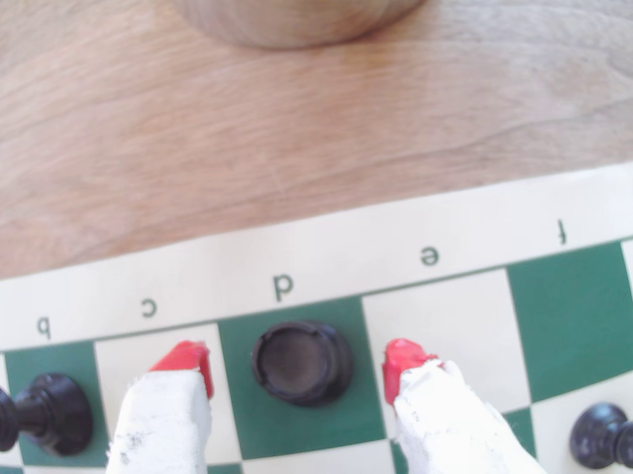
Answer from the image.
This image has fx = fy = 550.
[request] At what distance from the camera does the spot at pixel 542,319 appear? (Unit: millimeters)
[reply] Approximately 130 mm
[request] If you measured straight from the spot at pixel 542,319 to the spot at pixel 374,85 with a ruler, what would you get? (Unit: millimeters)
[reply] Approximately 81 mm
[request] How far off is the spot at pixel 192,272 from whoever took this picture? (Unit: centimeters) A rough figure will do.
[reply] Approximately 14 cm
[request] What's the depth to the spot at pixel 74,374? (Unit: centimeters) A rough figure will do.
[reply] Approximately 14 cm
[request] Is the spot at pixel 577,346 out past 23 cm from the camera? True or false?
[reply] False
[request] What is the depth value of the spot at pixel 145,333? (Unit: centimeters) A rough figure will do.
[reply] Approximately 14 cm
